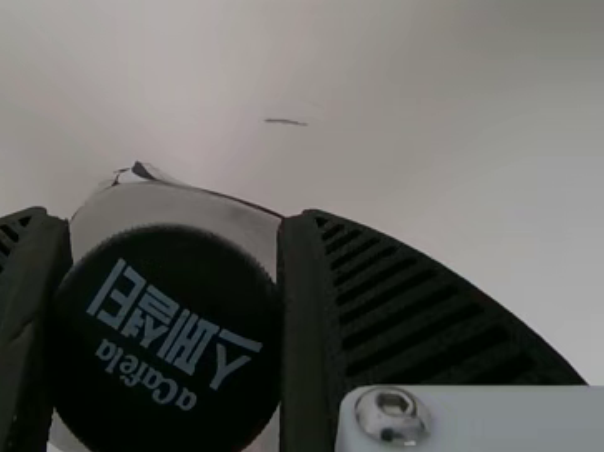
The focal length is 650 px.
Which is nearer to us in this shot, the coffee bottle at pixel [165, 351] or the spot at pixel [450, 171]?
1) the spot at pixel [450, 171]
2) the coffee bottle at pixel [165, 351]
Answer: 2
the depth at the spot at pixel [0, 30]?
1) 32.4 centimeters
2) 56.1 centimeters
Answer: 1
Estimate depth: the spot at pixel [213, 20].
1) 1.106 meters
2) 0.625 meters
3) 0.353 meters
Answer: 3
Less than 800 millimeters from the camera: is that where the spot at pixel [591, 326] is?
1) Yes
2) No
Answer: 1
